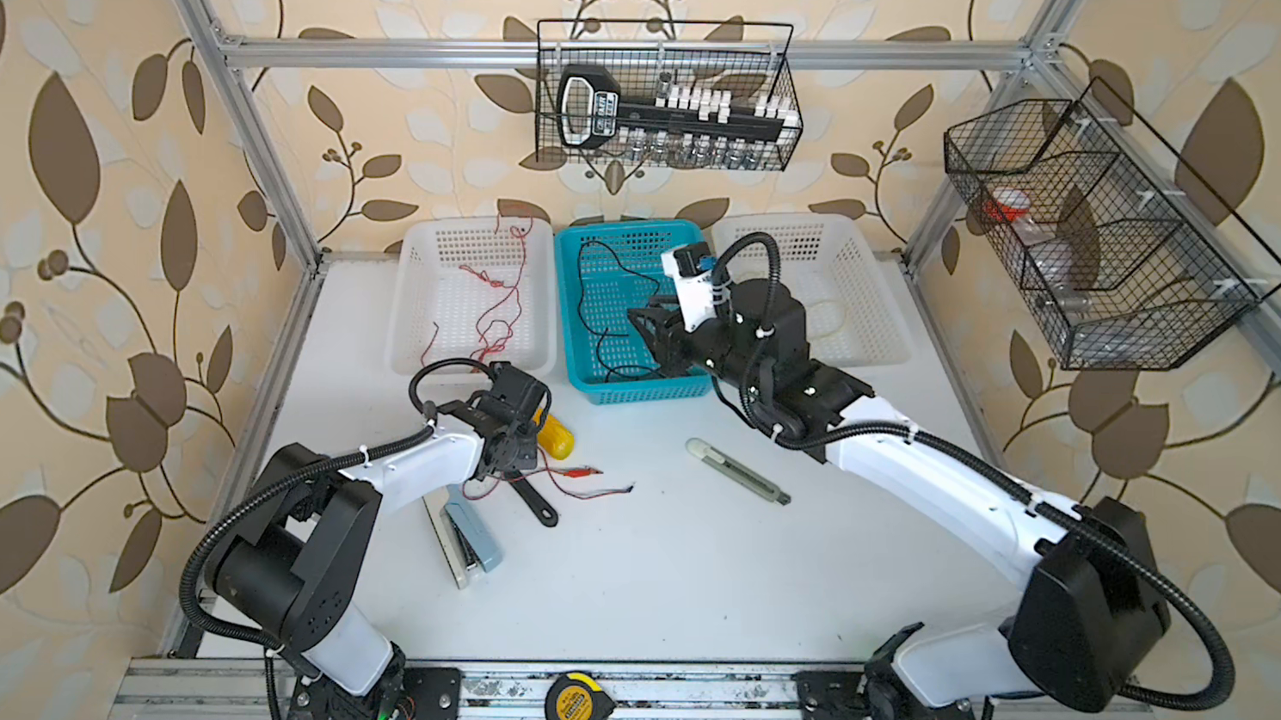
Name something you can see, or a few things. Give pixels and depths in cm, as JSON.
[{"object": "green utility knife", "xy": [696, 446], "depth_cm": 96.4}, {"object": "yellow tape measure", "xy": [575, 706], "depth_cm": 72.0}, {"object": "green pipe wrench", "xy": [549, 516], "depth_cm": 89.8}, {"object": "red item in basket", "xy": [1010, 213], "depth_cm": 82.2}]
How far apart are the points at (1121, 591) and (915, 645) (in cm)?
23.1
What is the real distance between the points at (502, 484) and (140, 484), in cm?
46.4
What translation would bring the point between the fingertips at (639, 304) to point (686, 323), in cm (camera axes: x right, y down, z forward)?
4.0, 2.3, -9.5
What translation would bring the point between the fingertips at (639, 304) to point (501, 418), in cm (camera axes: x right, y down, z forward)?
-16.4, 13.2, -5.1
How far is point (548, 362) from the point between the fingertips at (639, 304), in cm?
22.1
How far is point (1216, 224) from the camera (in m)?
0.68
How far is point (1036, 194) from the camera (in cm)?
88.6
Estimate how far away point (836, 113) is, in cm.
102.1
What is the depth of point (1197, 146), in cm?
70.6
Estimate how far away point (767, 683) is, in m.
0.77
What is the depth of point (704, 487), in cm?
93.2
